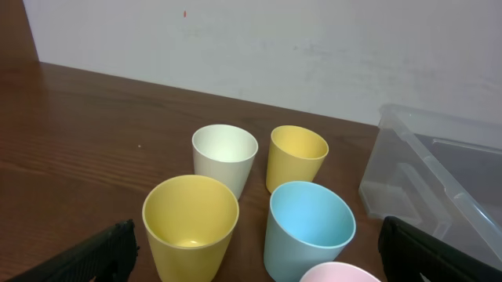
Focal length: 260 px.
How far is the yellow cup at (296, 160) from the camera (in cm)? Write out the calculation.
True size ≈ 6.6 cm
Edge pixels: (268, 157), (321, 163)
Apparent size = sqrt((321 - 268)^2 + (163 - 157)^2) = 53 px
Distance = focal length * true size / apparent size = 260 * 6.6 / 53 = 32.4 cm
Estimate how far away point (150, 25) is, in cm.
53.2
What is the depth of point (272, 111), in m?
0.58
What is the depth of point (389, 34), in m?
0.49
